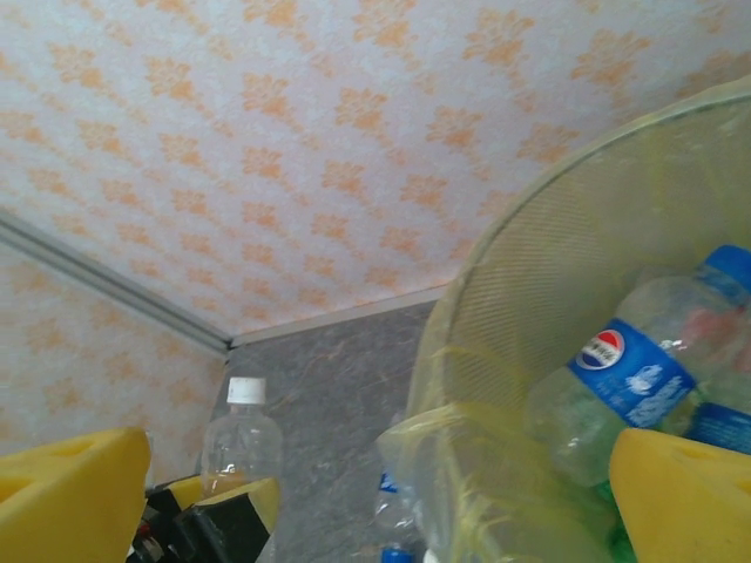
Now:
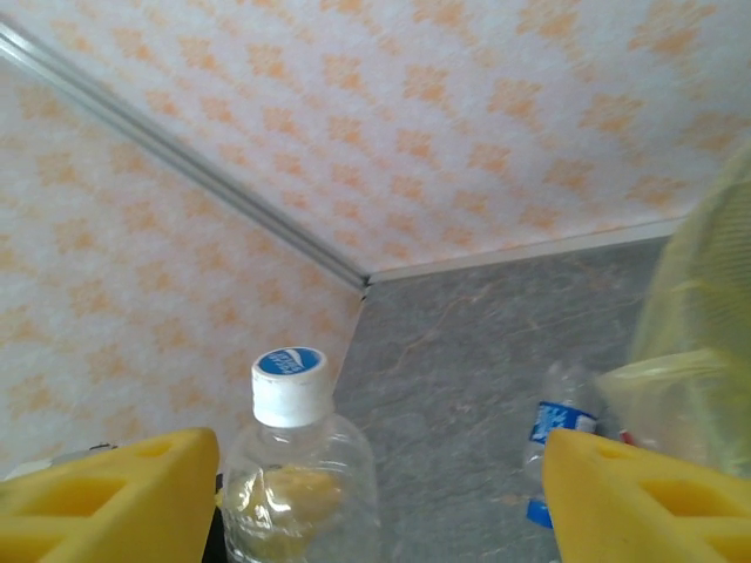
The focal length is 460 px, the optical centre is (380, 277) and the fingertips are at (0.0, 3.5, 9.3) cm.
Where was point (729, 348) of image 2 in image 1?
[481, 399]
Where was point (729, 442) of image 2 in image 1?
[463, 478]
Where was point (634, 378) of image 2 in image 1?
[403, 433]
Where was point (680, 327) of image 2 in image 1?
[437, 386]
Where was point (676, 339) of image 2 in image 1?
[434, 396]
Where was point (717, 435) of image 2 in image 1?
[456, 474]
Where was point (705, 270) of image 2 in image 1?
[456, 337]
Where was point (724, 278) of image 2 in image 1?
[473, 341]
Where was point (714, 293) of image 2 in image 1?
[465, 355]
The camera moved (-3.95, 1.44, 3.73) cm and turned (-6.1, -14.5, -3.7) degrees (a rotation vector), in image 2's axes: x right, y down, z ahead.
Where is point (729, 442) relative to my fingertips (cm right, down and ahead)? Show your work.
Same point in image 1: (463, 478)
Lens distortion: small
Without the rotation = (463, 478) rotated by (6.1, 14.5, 3.7) degrees = (573, 444)
Parallax in x = 573 - 729 = -156 px
Pixels from centre = 573 - 380 = 193 px
Depth = (focal length · move right - pixels from centre · move ahead) / parallax = (460 · (-3.95) - 193 · 3.73) / (-156) = (-1817 - 719.89) / (-156) = -2536.89 / (-156) = 16.3 cm
Right of the camera = (x - centre x) · depth / focal length = (729 - 380) · 16.3 / 460 = 12.4 cm
Down from the camera = (y - centre y) · depth / focal length = (442 - 277) · 16.3 / 460 = 5.8 cm
Offset = (right, down, depth) - fingertips = (12.4, 5.8, 16.3) - (0.0, 3.5, 9.3) = (12.4, 2.3, 7.0) cm
Between the fingers? no
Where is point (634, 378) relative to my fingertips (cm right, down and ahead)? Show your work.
Same point in image 1: (403, 433)
Lens distortion: small
Without the rotation = (403, 433) rotated by (6.1, 14.5, 3.7) degrees = (512, 390)
Parallax in x = 512 - 634 = -122 px
Pixels from centre = 512 - 380 = 132 px
Depth = (focal length · move right - pixels from centre · move ahead) / parallax = (460 · (-3.95) - 132 · 3.73) / (-122) = (-1817 - 492.36) / (-122) = -2309.36 / (-122) = 18.9 cm
Right of the camera = (x - centre x) · depth / focal length = (634 - 380) · 18.9 / 460 = 10.4 cm
Down from the camera = (y - centre y) · depth / focal length = (378 - 277) · 18.9 / 460 = 4.1 cm
Offset = (right, down, depth) - fingertips = (10.4, 4.1, 18.9) - (0.0, 3.5, 9.3) = (10.4, 0.6, 9.6) cm
Between the fingers? no
